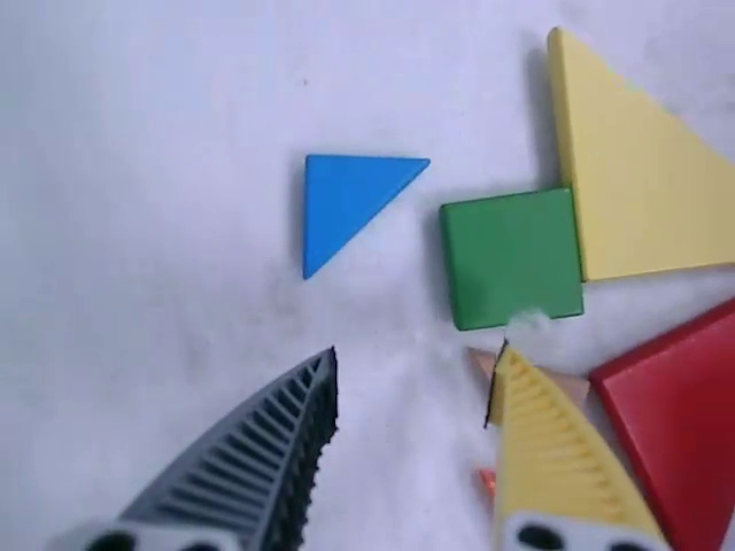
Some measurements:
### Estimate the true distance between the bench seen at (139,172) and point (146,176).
approx. 0.2 cm

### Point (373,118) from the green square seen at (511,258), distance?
approx. 5.6 cm

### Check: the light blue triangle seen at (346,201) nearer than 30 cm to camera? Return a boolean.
true

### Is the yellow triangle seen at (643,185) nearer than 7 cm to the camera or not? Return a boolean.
false

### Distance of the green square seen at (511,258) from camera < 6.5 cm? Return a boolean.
false

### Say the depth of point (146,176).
approx. 15.2 cm

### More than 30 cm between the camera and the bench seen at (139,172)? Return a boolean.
false

